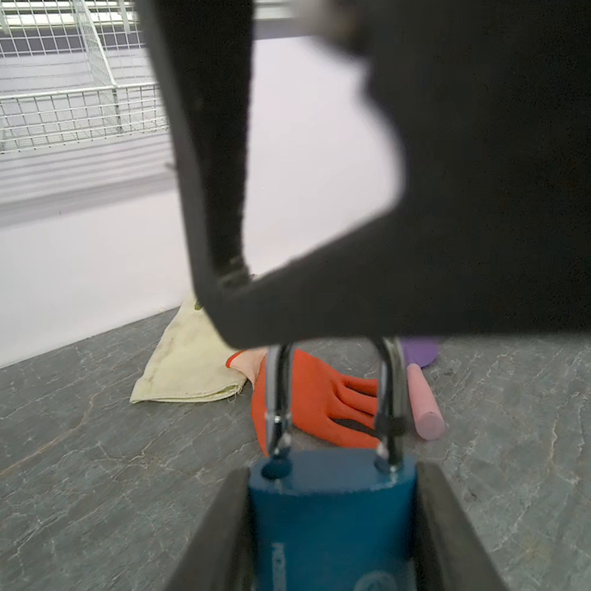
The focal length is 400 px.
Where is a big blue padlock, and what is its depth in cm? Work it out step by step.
Position in the image: (332, 500)
Edges: (249, 483), (414, 483)
Apparent span = 414 − 249 = 165 px
True span ≈ 3.5 cm
Distance = focal length × true span ÷ apparent span = 400 × 3.5 ÷ 165 = 8.5 cm
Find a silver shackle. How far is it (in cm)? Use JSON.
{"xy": [391, 417], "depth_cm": 8.9}
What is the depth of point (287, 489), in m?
0.085
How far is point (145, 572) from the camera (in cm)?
29.9
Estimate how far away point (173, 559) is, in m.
0.306
